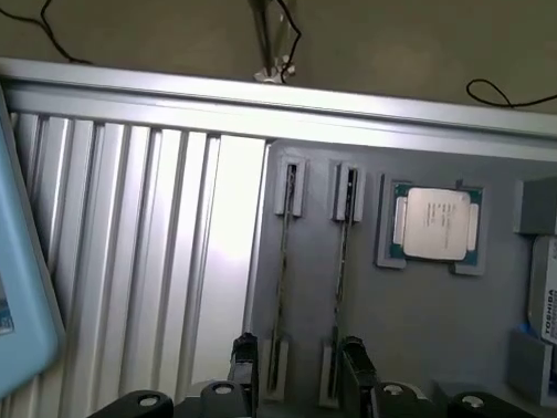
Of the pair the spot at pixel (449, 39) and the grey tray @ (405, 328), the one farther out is the spot at pixel (449, 39).
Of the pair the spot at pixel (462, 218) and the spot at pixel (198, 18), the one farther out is the spot at pixel (198, 18).
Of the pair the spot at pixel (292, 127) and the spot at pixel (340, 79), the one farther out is the spot at pixel (340, 79).
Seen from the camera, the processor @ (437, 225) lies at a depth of 26.3 centimeters.
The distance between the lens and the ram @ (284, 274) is 27.7 centimeters.
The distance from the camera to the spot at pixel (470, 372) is 27.1 centimeters.
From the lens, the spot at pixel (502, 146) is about 28.6 centimeters away.
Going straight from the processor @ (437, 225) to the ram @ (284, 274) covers 9.7 centimeters.
